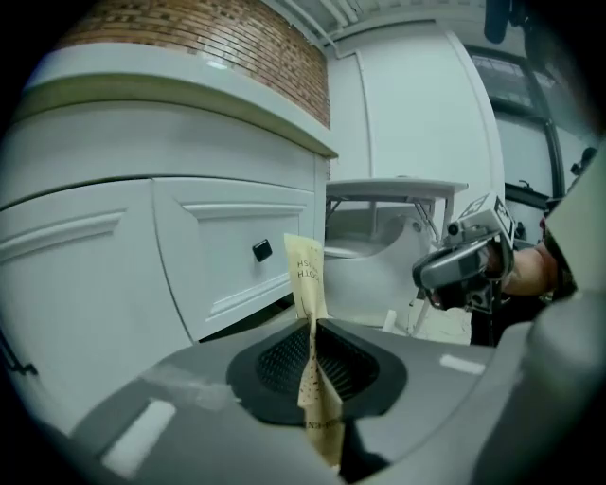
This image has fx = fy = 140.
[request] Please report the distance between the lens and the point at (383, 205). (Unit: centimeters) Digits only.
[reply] 96.7
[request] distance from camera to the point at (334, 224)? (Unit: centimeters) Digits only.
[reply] 118.9
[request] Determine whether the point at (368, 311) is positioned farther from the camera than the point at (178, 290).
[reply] Yes
